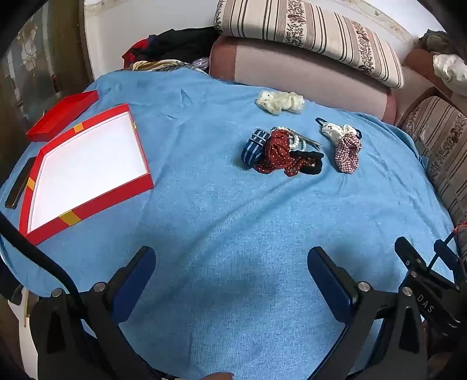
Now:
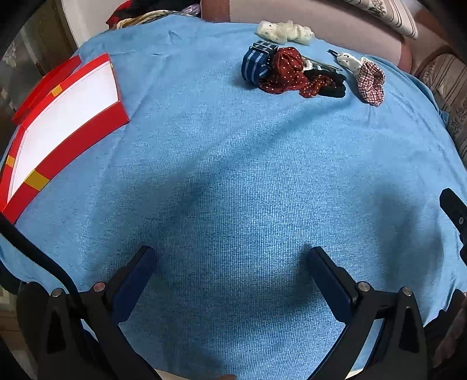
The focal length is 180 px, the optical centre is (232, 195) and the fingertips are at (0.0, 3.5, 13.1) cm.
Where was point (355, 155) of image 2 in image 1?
[320, 224]
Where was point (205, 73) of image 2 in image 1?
[212, 150]
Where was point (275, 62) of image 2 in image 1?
[267, 151]
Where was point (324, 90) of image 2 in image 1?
[304, 168]
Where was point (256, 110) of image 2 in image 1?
[249, 190]
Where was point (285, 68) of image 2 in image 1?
[274, 156]
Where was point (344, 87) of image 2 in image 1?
[322, 163]
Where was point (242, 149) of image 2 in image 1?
[238, 225]
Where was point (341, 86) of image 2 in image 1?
[318, 164]
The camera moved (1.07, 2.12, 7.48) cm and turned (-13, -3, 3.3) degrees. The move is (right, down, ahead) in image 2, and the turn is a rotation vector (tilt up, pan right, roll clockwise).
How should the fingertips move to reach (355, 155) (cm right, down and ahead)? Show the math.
Match in image 1: (320, 224)
Lens distortion: too large to triangulate
Depth: about 14.5 cm
Right of the camera: about 12.2 cm
Down from the camera: about -4.1 cm
From the fingertips = (right, down, depth) - fingertips = (12.2, -4.1, 14.5) - (0.0, 3.5, 13.1) = (12.2, -7.6, 1.4) cm
Between the fingers? no
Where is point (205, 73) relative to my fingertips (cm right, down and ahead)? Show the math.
Match in image 1: (212, 150)
Lens distortion: too large to triangulate
Depth: about 19.0 cm
Right of the camera: about -3.5 cm
Down from the camera: about -15.7 cm
From the fingertips = (right, down, depth) - fingertips = (-3.5, -15.7, 19.0) - (0.0, 3.5, 13.1) = (-3.5, -19.2, 5.9) cm
Between the fingers? no
